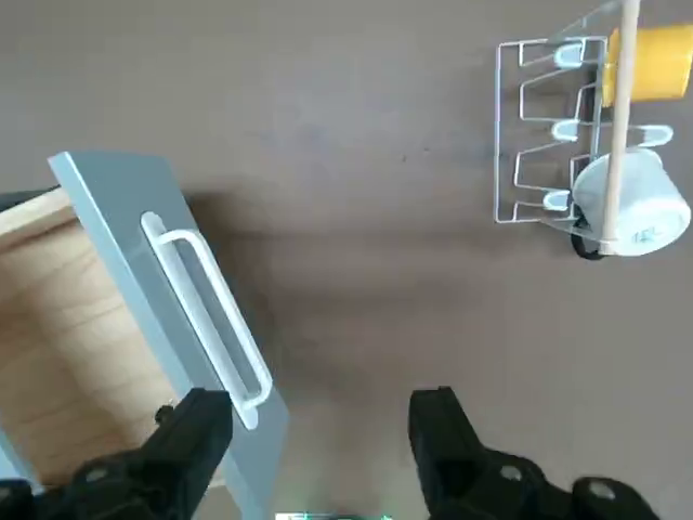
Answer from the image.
The direct distance between the surface at <591, 251> and the white handle at <207, 314> works out to 0.456m.
A string stretched from the surface at <510, 198> to the surface at <120, 334> would measure 0.522m.
When the white handle at <207, 314> and the surface at <492, 168> are compared by distance to the camera, the closer is the white handle at <207, 314>.
Ranking the surface at <533, 61> and the surface at <151, 329> by depth, the farther comes out as the surface at <533, 61>.
Going straight from the surface at <426, 138> to the surface at <492, 168> covers 0.099m.
The surface at <120, 334> sits 0.478m from the camera.
The camera sees the surface at <591, 251> at a depth of 0.518m.
The surface at <426, 138> is at a depth of 0.558m.
